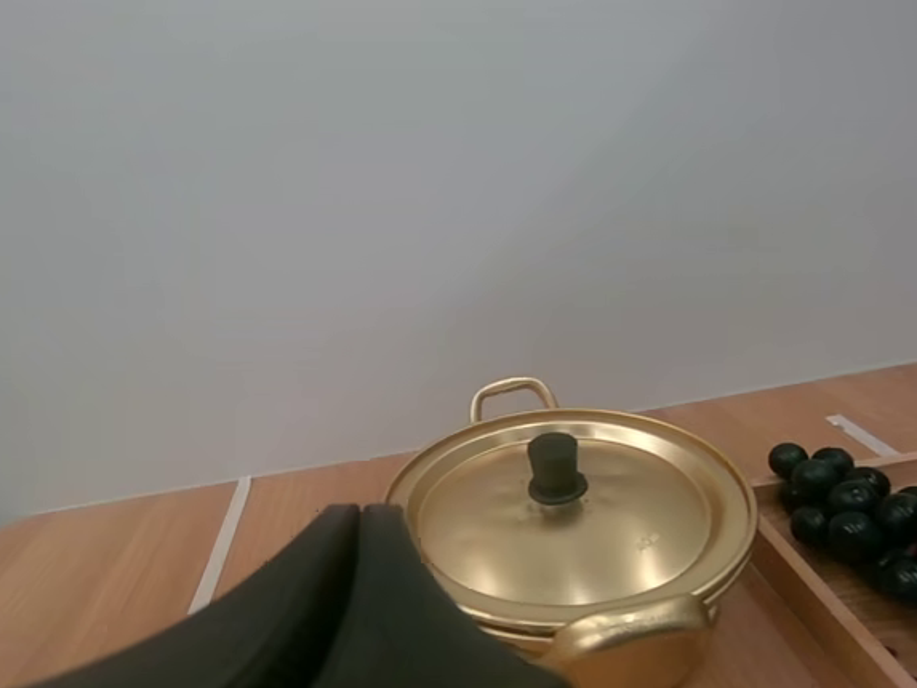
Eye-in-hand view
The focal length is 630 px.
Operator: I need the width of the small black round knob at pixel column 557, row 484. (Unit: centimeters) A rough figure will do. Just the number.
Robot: 2
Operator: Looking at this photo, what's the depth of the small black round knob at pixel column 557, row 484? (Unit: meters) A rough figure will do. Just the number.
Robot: 0.28
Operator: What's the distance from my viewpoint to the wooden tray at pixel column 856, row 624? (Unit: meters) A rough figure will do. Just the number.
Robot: 0.26
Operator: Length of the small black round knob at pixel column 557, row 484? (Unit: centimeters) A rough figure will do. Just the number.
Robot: 3
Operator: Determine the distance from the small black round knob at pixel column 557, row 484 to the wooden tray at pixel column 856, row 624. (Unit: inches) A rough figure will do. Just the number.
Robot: 5
